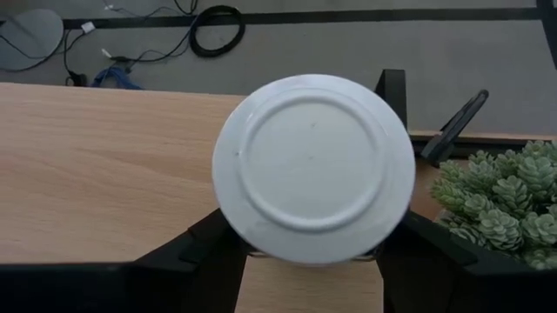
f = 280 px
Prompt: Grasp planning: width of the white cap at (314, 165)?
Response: I'd estimate 2.0 inches.

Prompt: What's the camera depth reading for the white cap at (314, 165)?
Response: Its depth is about 2.6 inches.

